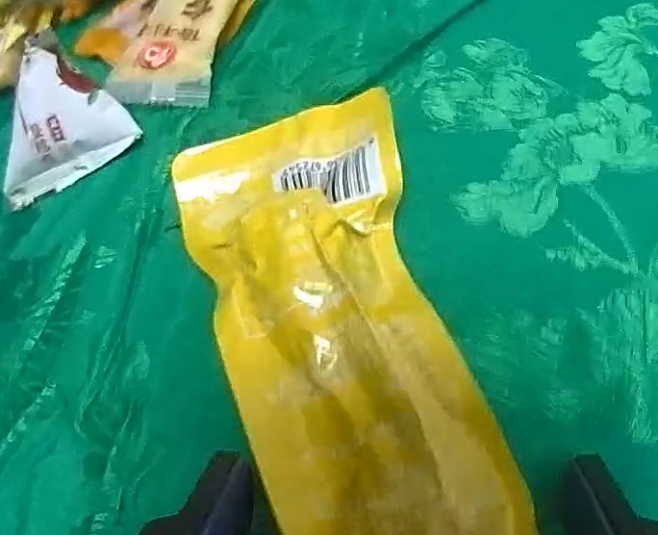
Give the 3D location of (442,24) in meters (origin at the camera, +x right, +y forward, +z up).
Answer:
(0.040, 0.208, 0.092)

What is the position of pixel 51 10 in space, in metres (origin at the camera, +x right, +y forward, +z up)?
(-0.153, 0.277, 0.140)

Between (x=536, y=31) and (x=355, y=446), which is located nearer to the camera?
(x=355, y=446)

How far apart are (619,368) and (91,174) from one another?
0.18 metres

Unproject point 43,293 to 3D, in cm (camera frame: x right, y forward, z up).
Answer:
(-9.5, 18.2, -0.7)

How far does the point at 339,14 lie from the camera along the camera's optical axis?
0.22 metres

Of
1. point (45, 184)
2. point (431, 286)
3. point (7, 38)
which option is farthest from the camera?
point (7, 38)

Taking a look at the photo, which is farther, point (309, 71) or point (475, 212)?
point (309, 71)

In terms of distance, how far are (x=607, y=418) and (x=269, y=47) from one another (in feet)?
0.59

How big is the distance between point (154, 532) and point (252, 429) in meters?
0.04

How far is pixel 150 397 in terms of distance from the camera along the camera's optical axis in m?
0.15

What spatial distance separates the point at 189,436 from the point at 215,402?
0.01 m

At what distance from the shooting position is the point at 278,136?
0.15 meters

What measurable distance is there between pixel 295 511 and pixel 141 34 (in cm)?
18.4

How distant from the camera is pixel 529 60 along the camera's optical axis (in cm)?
18.8

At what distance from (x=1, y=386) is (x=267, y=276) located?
10.1cm

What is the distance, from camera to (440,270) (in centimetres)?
15.2

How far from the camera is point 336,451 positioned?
12.1 centimetres

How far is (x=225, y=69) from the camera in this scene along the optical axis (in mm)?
221

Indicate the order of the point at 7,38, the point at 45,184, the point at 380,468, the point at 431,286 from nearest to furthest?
the point at 380,468, the point at 431,286, the point at 45,184, the point at 7,38

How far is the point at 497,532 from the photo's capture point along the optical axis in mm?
108

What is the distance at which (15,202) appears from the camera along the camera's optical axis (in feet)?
0.68
